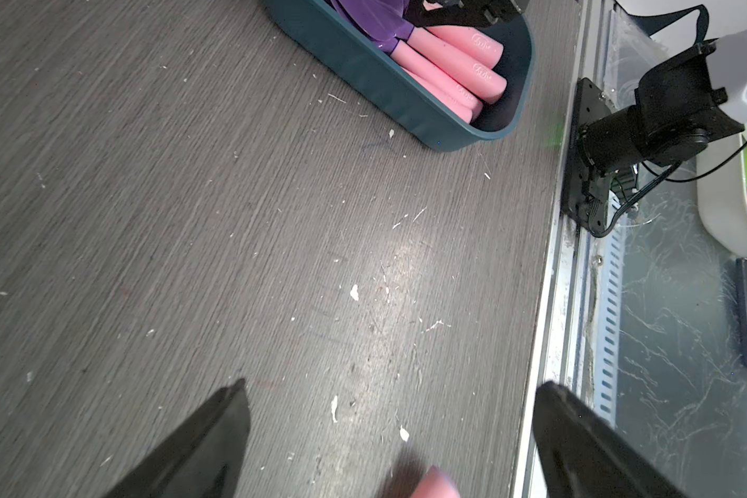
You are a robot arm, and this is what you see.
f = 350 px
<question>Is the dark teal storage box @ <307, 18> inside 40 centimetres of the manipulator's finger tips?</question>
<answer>yes</answer>
